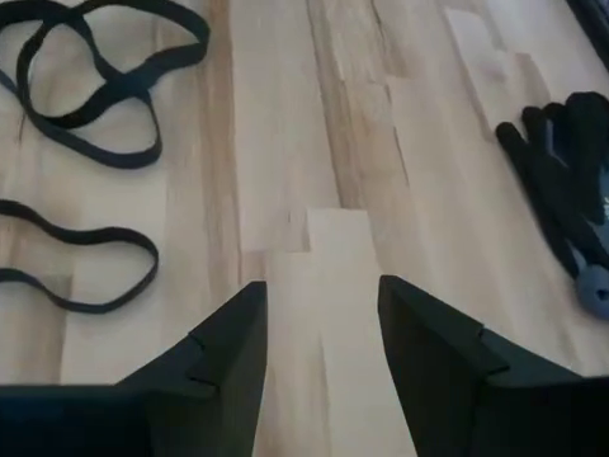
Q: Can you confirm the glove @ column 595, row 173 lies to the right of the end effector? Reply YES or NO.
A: YES
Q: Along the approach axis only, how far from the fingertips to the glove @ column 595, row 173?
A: 227 mm more.
